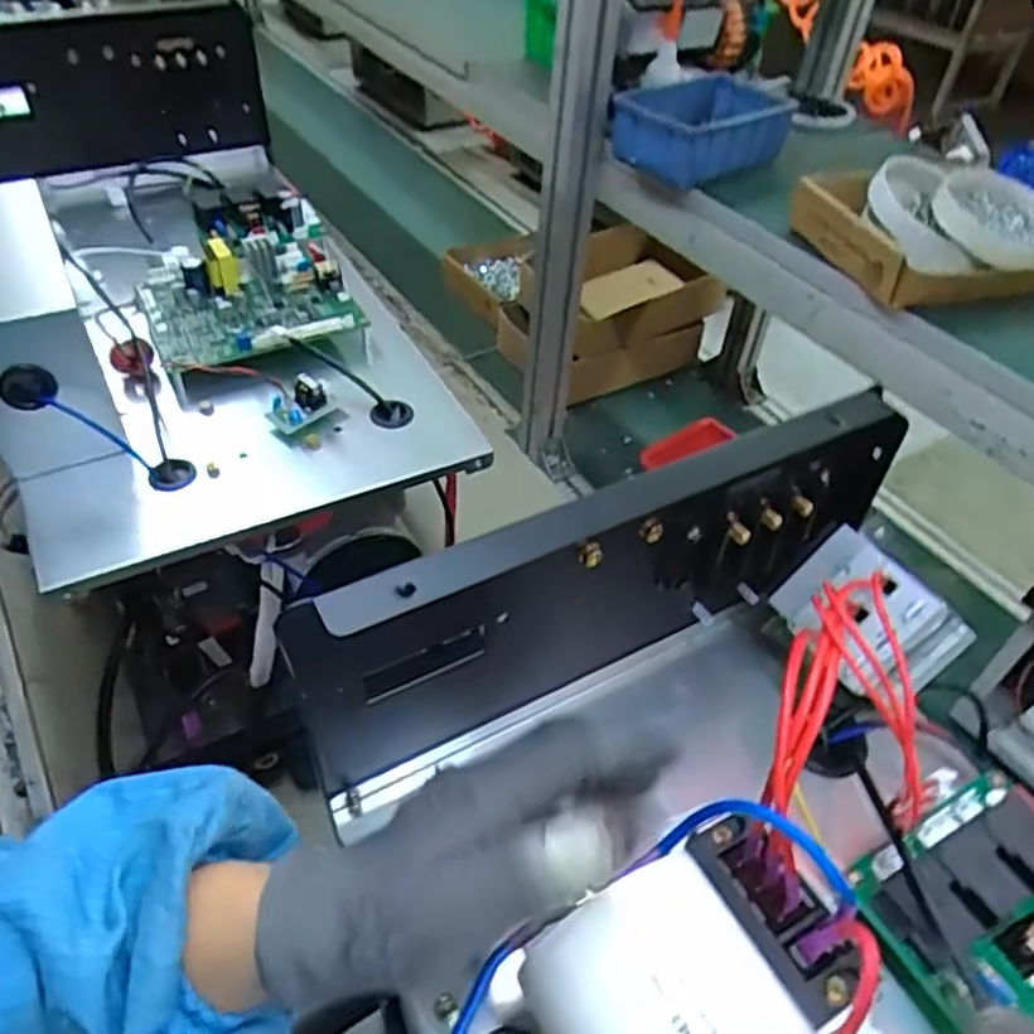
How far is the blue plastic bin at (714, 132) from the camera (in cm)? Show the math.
Endpoints: (611, 149), (793, 112)
True span ≈ 17.4 cm
Span in the image = √((793 − 611)² + (149 − 112)²) = 186 px
Focal length ≈ 810 px
Depth = focal length × true span ÷ span in the image = 810 × 17.4 ÷ 186 = 75.8 cm
